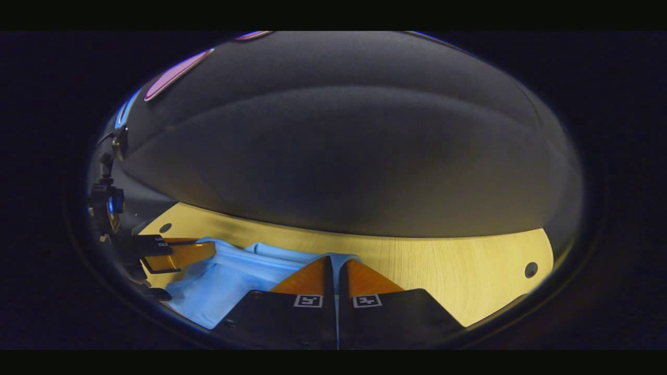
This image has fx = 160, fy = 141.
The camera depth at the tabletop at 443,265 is 207 mm.
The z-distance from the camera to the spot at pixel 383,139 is 110 mm.
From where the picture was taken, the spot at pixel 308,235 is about 284 mm away.
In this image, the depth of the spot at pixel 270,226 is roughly 301 mm.
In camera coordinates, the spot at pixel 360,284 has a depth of 90 mm.
